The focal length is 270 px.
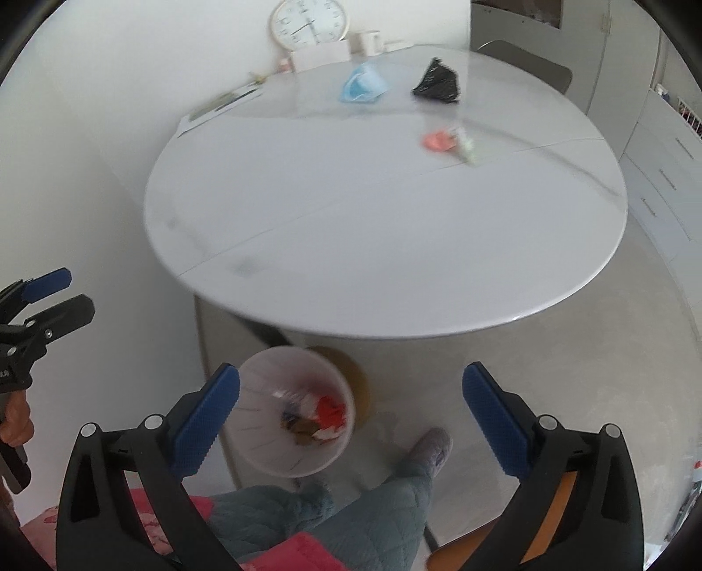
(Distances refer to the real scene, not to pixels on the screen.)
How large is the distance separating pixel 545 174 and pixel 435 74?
31.0cm

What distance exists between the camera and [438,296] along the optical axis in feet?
0.865

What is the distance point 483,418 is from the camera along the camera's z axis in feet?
0.274

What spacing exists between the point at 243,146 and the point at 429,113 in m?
0.363

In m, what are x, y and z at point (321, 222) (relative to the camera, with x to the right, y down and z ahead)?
(-0.038, -0.080, 0.324)

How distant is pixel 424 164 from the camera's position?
35.6cm

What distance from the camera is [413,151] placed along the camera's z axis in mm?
372

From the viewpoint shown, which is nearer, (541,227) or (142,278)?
(541,227)

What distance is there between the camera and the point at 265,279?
29.6 cm

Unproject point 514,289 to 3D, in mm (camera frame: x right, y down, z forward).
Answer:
(176, 2, 255)

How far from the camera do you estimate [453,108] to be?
428 millimetres

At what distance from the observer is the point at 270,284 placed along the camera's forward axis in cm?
29.3

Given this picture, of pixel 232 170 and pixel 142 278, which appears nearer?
pixel 232 170

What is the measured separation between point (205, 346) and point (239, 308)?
3.349 feet

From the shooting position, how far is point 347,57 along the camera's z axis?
647 mm

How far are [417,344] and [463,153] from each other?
2.459 ft

